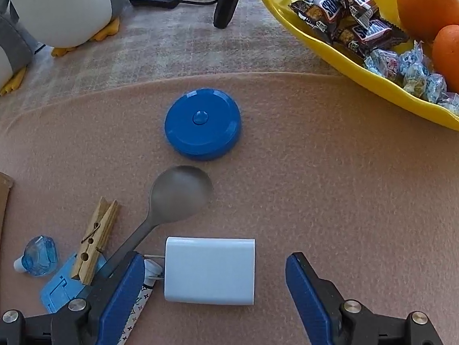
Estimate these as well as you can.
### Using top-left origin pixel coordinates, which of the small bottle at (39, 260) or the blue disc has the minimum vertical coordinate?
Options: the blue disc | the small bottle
the blue disc

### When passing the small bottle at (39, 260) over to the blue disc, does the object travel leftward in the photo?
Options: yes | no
no

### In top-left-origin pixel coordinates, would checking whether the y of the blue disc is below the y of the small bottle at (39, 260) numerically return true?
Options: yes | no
yes

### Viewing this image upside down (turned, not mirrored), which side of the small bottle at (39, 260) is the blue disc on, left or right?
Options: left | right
left

